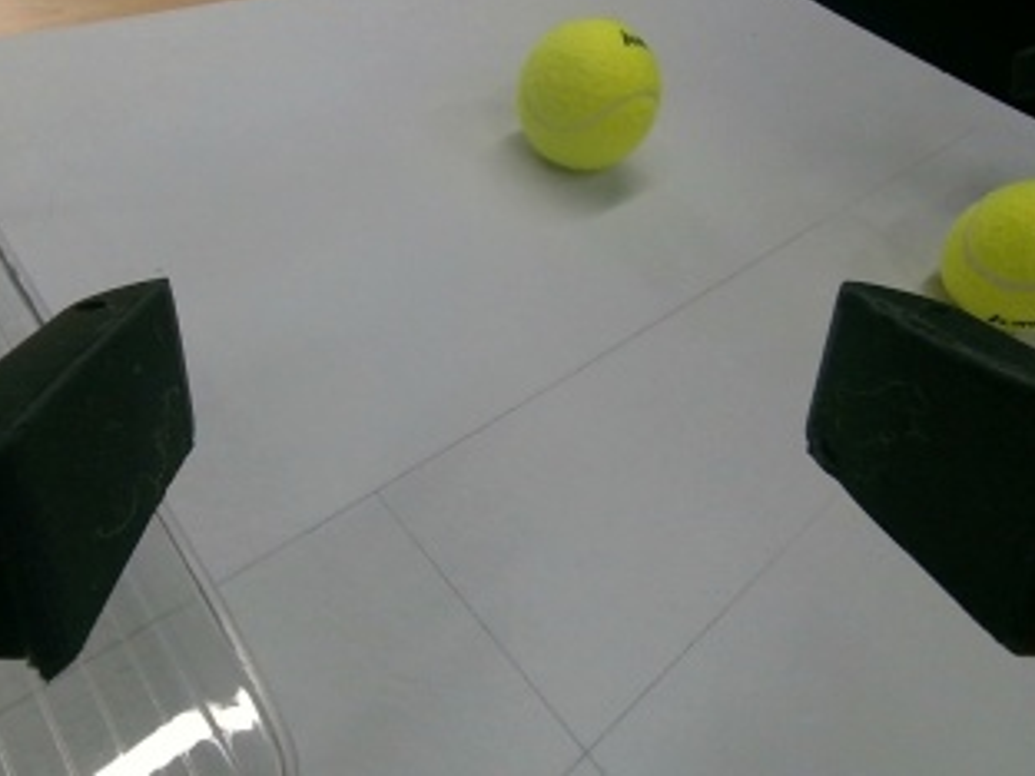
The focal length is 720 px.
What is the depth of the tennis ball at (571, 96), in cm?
31.6
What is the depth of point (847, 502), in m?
0.250
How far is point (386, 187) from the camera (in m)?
0.312
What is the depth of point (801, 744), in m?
0.193
